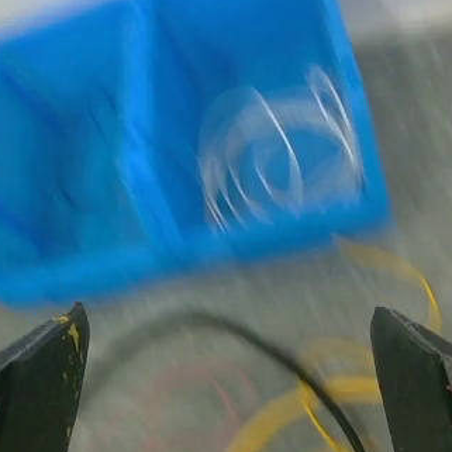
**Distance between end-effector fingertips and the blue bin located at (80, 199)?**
about 38.5 cm

